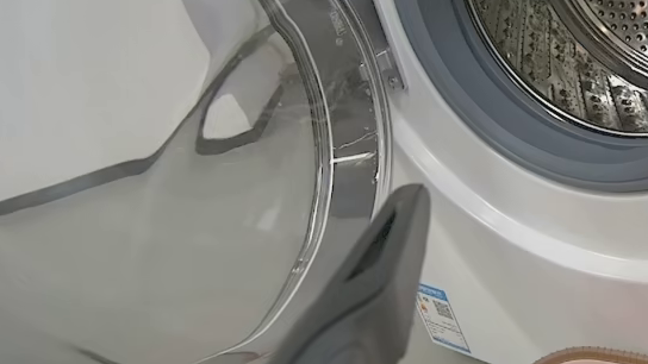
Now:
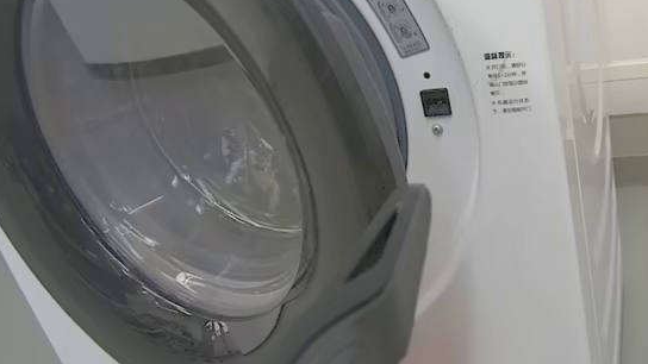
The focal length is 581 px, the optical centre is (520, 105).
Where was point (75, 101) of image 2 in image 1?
out of view
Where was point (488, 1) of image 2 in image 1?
out of view
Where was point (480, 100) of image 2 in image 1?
out of view
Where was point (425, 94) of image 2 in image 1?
out of view
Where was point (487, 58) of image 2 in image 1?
out of view
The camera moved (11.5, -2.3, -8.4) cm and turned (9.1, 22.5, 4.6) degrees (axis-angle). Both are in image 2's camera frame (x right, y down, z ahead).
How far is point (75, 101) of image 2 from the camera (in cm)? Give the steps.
Same point in image 1: out of view, so can't triangulate
Estimated depth ~ 51.7 cm
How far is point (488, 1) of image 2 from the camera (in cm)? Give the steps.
Same point in image 1: out of view, so can't triangulate
Estimated depth ~ 39.9 cm
